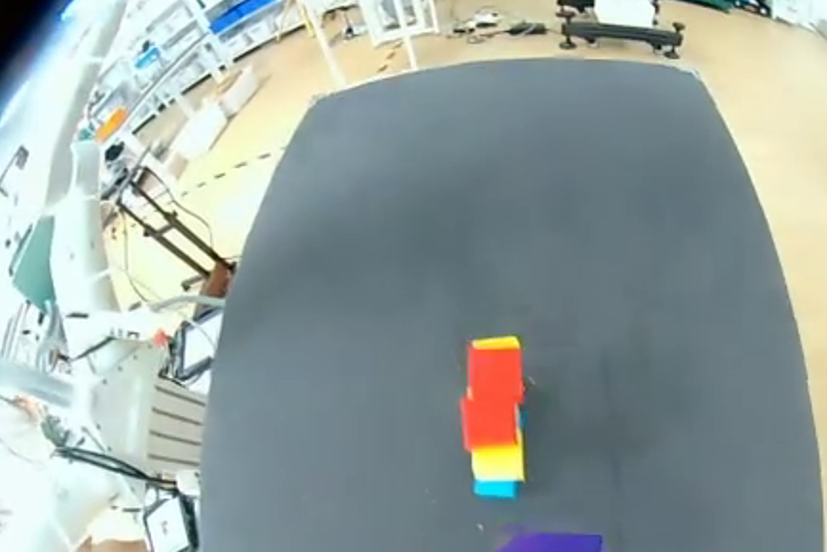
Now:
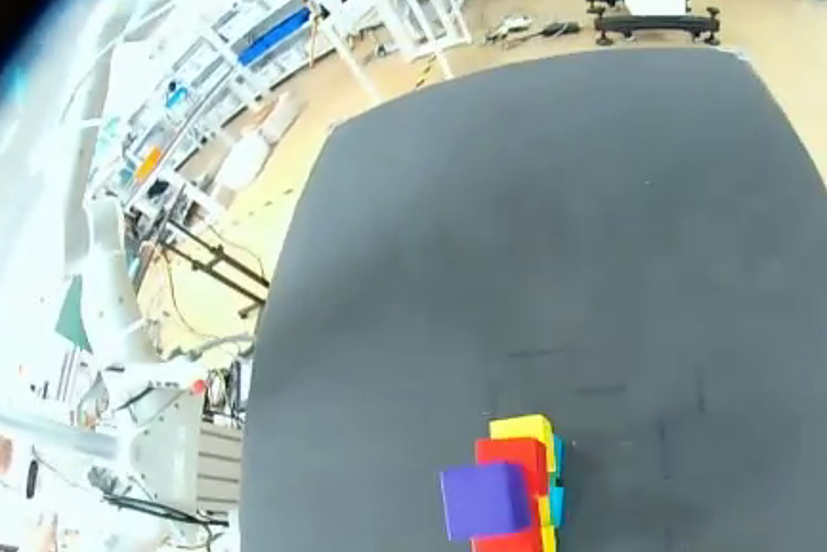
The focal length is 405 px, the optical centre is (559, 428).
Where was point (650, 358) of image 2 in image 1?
[596, 319]
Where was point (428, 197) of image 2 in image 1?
[406, 173]
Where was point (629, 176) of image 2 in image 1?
[586, 171]
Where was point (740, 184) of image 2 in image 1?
[681, 186]
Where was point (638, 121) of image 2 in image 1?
[599, 125]
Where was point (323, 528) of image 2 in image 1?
[287, 468]
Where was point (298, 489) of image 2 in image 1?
[263, 433]
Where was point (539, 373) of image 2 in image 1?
[500, 327]
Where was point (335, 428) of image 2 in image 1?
[304, 373]
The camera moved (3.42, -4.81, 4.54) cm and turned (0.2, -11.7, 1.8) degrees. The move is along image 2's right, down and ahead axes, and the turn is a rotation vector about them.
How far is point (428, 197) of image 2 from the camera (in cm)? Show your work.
Match in image 1: (406, 173)
Lens distortion: too large to triangulate
Estimated depth ≈ 38.4 cm
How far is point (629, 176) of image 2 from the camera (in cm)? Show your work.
Match in image 1: (586, 171)
Lens distortion: too large to triangulate
Estimated depth ≈ 34.3 cm
